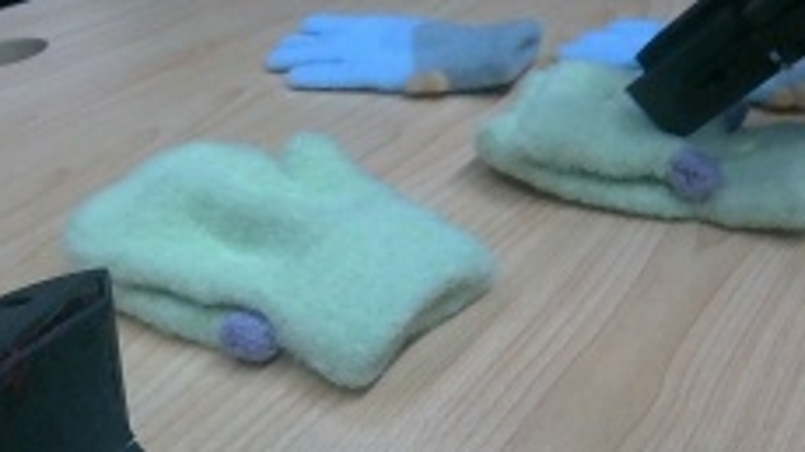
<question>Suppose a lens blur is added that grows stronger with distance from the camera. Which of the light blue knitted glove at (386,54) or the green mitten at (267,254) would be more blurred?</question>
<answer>the light blue knitted glove</answer>
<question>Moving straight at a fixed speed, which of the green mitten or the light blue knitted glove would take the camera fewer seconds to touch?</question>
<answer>the green mitten</answer>
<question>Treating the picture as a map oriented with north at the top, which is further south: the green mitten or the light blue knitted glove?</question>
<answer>the green mitten</answer>
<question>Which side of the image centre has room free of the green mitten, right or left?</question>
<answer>right</answer>
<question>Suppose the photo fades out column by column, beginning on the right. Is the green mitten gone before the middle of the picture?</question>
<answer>no</answer>
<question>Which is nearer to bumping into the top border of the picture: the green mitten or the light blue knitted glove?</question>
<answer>the light blue knitted glove</answer>
